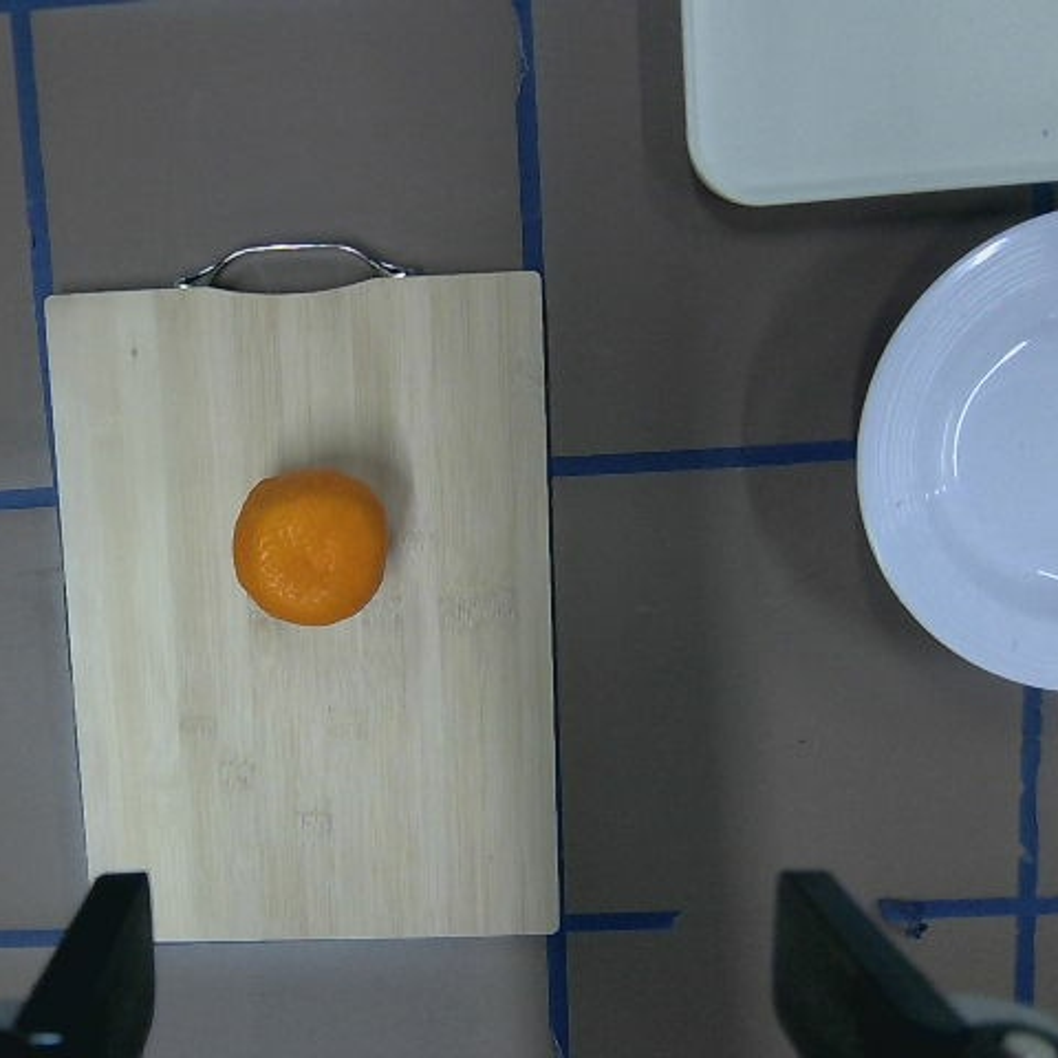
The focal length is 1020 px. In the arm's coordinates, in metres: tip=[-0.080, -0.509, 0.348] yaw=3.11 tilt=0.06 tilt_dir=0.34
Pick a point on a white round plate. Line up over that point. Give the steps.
White round plate: pixel (966, 457)
Spot straight below the gripper: (439, 561)
Error right in the picture ≈ 0.253 m
Error up in the picture ≈ 0.048 m
Picture right, in the arm's axes = (cos(yaw), sin(yaw)) = (cos(3.11), sin(3.11)) = (-1.000, 0.032)
Picture up, in the arm's axes = (-sin(yaw), cos(yaw)) = (-0.032, -1.000)
Move = error right × picture right + error up × picture up = 0.253 × (-1.000, 0.032) + 0.048 × (-0.032, -1.000) = (-0.255, -0.040) m
Goal = tip + move = (-0.080, -0.509) + (-0.255, -0.040) = (-0.335, -0.549) m
Length of the move = √((-0.255)² + (-0.040)²) = 0.258 m
Lined up to begin with (within 0.02 m)? 0.258 ≥ 0.02, so no
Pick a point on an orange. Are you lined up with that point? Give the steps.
Orange: pixel (314, 527)
Spot straight below the gripper: (439, 561)
Error right in the picture ≈ -0.054 m
Error up in the picture ≈ 0.024 m
Picture right, in the arm's axes = (cos(yaw), sin(yaw)) = (cos(3.11), sin(3.11)) = (-1.000, 0.032)
Picture up, in the arm's axes = (-sin(yaw), cos(yaw)) = (-0.032, -1.000)
Move = error right × picture right + error up × picture up = -0.054 × (-1.000, 0.032) + 0.024 × (-0.032, -1.000) = (0.053, -0.026) m
Goal = tip + move = (-0.080, -0.509) + (0.053, -0.026) = (-0.027, -0.535) m
Length of the move = √(0.053² + (-0.026)²) = 0.059 m
Lined up (within 0.02 m)? 0.059 ≥ 0.02, so no
